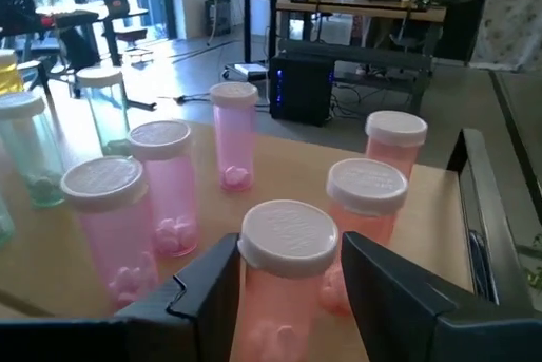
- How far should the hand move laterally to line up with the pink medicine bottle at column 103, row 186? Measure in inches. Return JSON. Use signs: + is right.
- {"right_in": -2.5}
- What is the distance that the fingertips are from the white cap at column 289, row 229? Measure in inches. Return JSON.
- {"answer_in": 0.6}
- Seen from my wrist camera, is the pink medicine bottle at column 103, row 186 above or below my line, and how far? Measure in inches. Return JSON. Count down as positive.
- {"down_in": -0.7}
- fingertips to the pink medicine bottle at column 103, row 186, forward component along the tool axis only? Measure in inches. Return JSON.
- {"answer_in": 0.3}
